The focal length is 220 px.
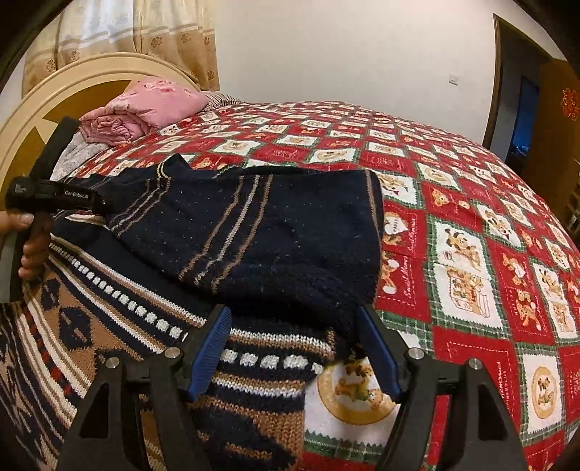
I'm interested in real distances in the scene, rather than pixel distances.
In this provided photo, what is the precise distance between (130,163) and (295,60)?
171.6cm

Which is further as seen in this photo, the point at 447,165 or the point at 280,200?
the point at 447,165

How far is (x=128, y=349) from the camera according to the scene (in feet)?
0.371

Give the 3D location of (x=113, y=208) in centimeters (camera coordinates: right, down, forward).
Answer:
(-23.5, -5.4, 22.0)

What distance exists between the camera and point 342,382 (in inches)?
4.23

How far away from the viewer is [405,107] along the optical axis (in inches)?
57.74

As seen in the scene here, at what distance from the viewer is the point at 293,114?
724 mm

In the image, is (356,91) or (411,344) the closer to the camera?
(411,344)

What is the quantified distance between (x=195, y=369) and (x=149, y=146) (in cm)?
68.5

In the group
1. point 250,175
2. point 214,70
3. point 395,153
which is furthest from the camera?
point 214,70

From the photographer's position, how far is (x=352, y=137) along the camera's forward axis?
46.9 cm

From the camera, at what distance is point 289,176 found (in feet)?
0.792

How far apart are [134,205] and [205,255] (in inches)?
6.09

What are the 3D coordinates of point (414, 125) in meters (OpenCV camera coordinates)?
(0.573, -0.583, 0.813)

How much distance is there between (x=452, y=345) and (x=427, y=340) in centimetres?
2.3

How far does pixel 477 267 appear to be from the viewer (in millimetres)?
173

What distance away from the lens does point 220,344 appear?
0.305 feet
